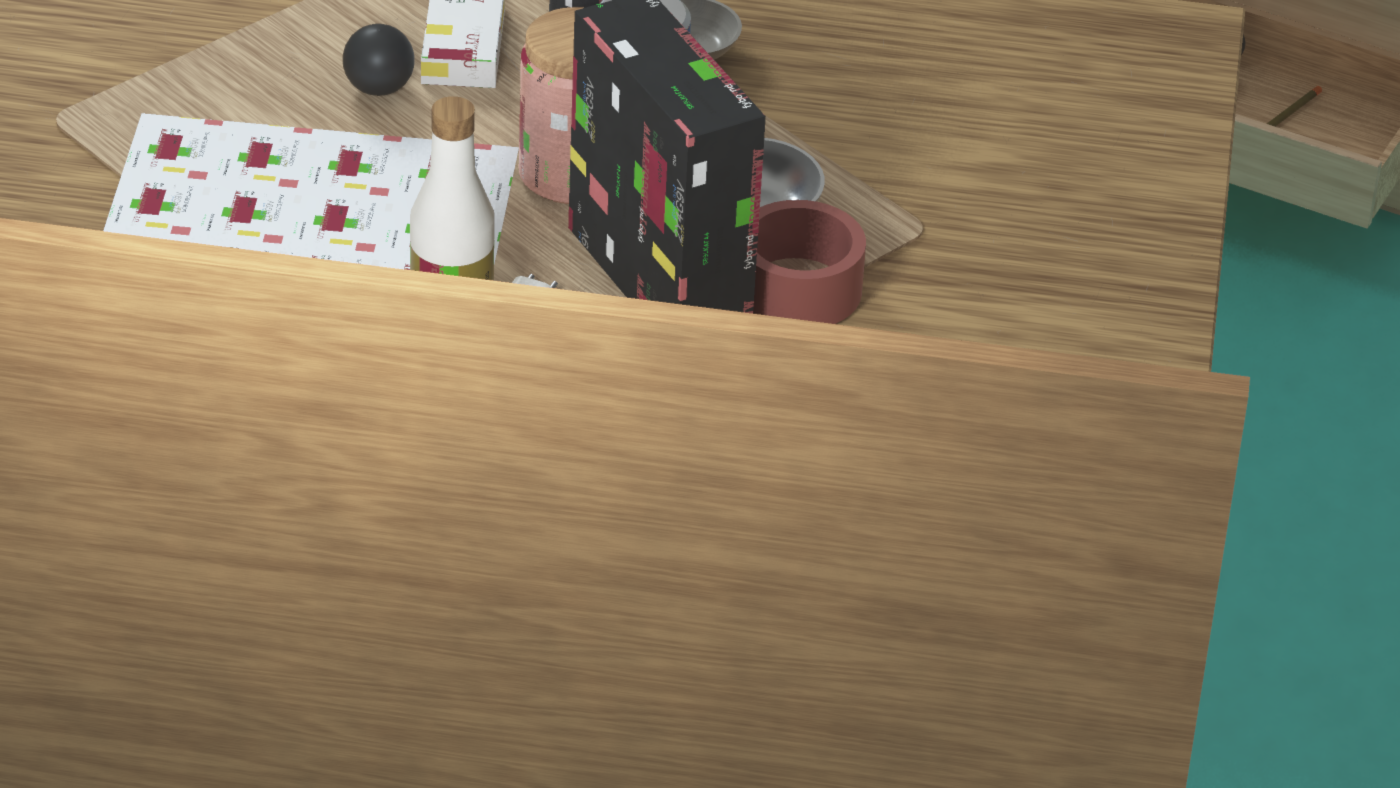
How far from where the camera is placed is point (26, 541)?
2.939 meters

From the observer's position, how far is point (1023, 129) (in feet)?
11.341

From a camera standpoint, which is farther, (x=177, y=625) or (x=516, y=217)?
(x=516, y=217)

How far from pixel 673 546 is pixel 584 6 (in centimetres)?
71.7

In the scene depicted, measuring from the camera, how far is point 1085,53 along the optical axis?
3.540 meters

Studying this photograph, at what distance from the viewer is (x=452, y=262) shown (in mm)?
3099

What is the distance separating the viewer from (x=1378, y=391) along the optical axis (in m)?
4.655

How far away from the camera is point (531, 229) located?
10.912 ft

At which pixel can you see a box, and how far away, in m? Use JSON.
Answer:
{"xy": [462, 42], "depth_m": 3.465}

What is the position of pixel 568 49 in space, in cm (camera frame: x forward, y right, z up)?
(328.0, -9.9, 25.8)

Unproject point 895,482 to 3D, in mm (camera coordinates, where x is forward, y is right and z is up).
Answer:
(2792, 125, -57)

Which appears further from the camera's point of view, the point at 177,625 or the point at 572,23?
the point at 572,23

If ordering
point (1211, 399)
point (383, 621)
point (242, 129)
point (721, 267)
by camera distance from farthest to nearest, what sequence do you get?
1. point (242, 129)
2. point (721, 267)
3. point (383, 621)
4. point (1211, 399)

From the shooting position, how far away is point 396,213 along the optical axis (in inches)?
131.25

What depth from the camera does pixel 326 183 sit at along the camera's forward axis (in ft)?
11.020

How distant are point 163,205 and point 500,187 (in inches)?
10.15

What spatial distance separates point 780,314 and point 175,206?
0.475 meters

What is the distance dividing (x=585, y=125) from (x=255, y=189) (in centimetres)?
28.0
